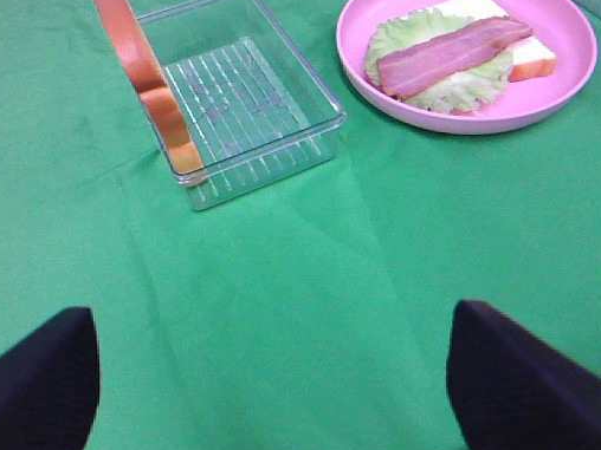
Give a pixel on a plate, and its distance along the optical axis in cm. 469,116, 47.5 centimetres
Assess if the spot at pixel 473,108 is at a larger distance from the camera than the spot at pixel 189,349. Yes.
